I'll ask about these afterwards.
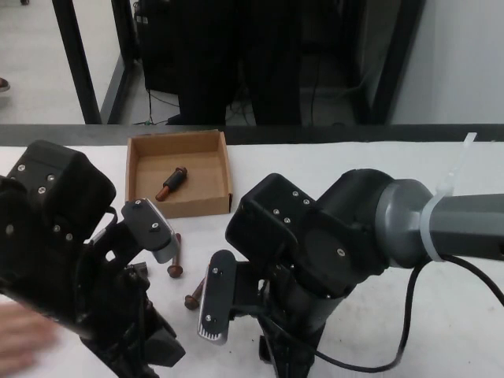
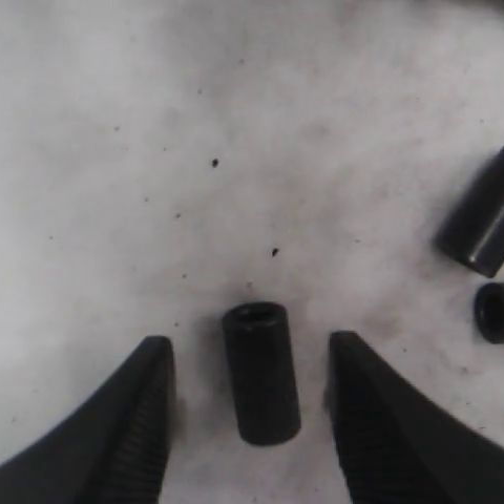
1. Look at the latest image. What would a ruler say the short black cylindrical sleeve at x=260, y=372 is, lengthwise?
Around 1.5 inches.
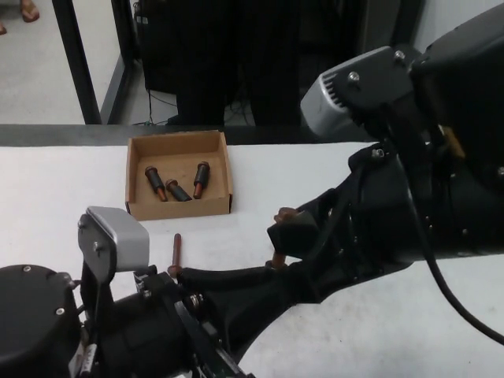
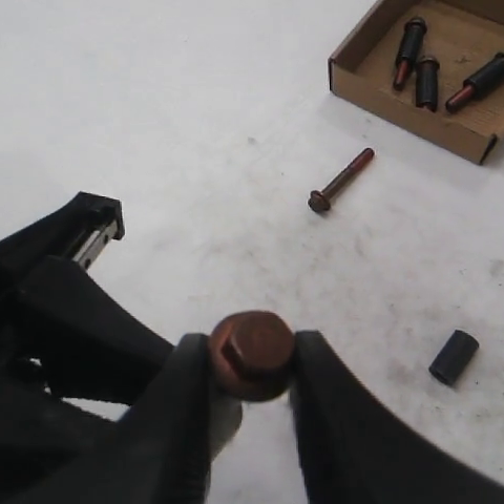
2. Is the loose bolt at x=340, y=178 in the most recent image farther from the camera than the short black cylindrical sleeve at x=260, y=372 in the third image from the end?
Yep.
